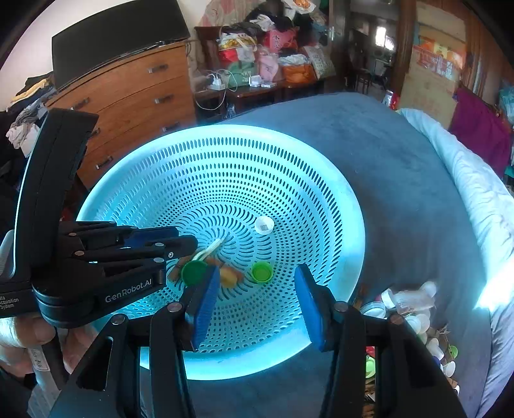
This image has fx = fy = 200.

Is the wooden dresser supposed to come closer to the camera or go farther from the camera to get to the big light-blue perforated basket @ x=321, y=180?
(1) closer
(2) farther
1
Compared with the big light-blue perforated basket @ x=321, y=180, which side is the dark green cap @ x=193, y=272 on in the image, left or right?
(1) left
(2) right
1
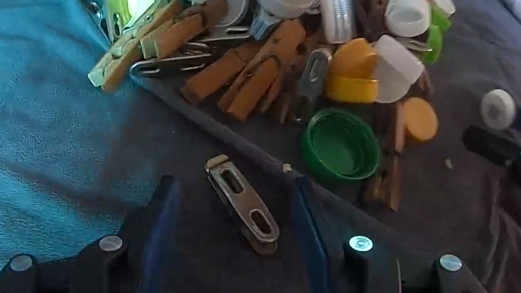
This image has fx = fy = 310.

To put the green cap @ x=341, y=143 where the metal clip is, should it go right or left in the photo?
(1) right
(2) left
2
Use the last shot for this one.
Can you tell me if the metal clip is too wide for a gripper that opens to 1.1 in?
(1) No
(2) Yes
1
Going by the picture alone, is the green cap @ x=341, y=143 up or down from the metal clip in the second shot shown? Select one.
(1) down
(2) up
2
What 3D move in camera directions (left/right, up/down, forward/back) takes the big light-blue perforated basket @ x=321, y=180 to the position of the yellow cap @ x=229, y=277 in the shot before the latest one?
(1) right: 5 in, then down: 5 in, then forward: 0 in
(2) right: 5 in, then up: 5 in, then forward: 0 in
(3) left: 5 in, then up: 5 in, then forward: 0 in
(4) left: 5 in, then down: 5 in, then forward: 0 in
4
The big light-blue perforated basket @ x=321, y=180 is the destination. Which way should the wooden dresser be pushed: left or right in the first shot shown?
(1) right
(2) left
1
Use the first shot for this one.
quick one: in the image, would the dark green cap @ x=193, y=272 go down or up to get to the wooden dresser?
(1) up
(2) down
1
